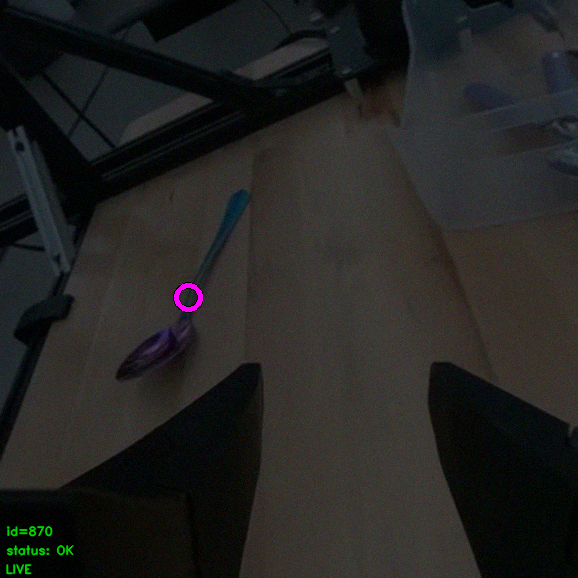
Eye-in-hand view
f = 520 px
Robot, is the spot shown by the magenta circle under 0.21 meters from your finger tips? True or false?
False
